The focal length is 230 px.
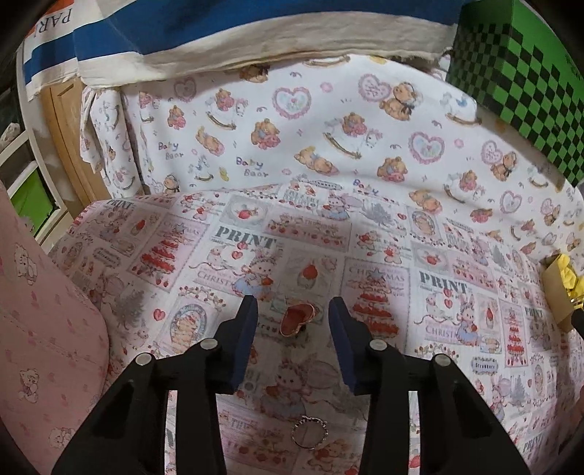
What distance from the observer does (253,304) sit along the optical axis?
0.350 ft

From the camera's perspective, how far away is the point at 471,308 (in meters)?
0.14

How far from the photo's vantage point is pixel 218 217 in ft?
0.65

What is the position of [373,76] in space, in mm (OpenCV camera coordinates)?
(68, -137, 137)

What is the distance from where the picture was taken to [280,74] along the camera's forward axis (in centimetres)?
15.5

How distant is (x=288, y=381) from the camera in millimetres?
113

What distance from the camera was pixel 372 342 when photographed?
0.08 m

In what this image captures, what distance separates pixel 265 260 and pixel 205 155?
163 mm

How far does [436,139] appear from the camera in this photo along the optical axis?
155 mm

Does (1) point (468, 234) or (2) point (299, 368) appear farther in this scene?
(1) point (468, 234)

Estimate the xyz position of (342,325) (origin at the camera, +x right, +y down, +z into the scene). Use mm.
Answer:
(22, 35, 90)

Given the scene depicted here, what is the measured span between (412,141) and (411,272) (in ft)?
0.38

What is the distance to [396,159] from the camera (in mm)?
186

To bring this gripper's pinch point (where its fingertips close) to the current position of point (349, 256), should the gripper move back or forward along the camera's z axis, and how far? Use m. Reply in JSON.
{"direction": "forward", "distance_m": 0.041}

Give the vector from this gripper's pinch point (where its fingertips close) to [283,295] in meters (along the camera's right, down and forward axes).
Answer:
(-0.004, 0.000, 0.020)

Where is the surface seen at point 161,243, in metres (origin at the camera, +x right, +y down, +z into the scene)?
(-0.116, 0.000, 0.178)

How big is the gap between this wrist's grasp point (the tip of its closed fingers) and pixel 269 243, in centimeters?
6.2

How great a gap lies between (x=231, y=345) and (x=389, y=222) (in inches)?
7.06

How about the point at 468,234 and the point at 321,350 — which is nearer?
the point at 321,350

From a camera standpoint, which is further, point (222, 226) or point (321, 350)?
point (222, 226)

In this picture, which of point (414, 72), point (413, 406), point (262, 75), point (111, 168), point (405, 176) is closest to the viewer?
point (413, 406)

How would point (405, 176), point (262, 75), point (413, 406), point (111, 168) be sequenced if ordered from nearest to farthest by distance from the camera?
point (413, 406), point (262, 75), point (405, 176), point (111, 168)

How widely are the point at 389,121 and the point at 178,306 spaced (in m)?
0.23

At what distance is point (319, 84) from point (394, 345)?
0.21 metres

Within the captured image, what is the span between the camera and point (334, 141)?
19.5cm

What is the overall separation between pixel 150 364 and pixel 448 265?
0.730 ft

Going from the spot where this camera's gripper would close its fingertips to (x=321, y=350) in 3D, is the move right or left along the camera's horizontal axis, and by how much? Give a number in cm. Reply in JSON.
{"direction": "right", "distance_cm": 1.9}
